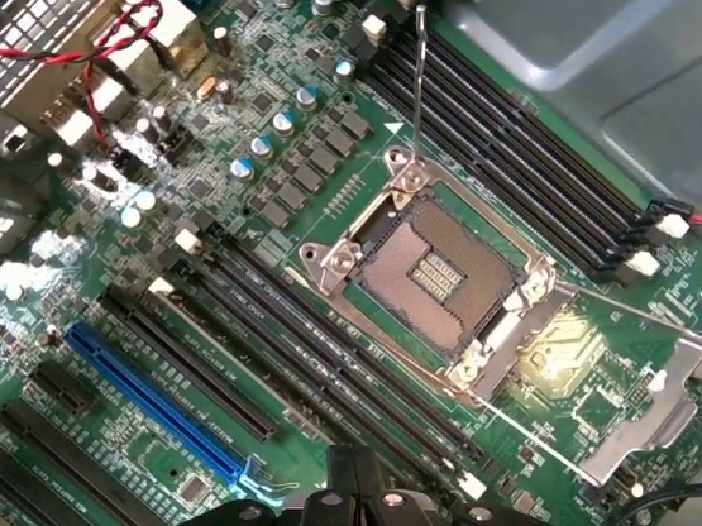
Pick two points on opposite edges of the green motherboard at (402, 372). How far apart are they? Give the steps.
Real size ≈ 25.0 cm
Endpoints: (128, 185), (608, 514)
Size in pixels = √((608 - 128)² + (514 - 185)²) = 582 px
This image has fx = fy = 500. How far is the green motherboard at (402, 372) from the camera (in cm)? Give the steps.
Depth = focal length · real size / size in pixels = 500 · 25.0 / 582 = 21.5 cm
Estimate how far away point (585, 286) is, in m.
0.218
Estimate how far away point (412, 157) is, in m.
0.211
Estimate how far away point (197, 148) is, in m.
0.214
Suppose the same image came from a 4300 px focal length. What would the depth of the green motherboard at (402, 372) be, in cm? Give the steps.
Depth = focal length · real size / size in pixels = 4300 · 25.0 / 582 = 184.7 cm
